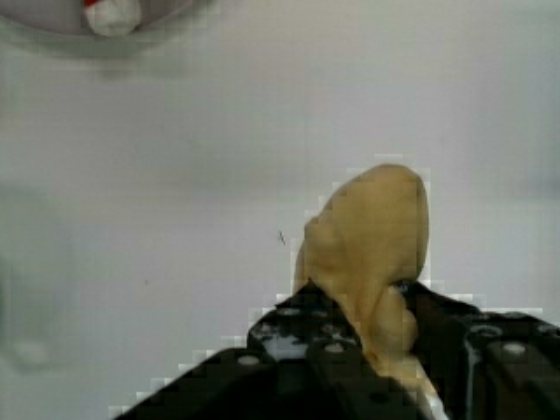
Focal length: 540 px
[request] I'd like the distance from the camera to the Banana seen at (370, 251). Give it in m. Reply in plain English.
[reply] The distance from the camera to the Banana seen at (370, 251) is 0.161 metres.
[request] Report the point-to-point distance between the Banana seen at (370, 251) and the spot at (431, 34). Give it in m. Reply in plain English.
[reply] Measured point to point, the Banana seen at (370, 251) and the spot at (431, 34) are 0.293 metres apart.
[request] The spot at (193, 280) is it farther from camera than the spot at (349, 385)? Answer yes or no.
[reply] Yes
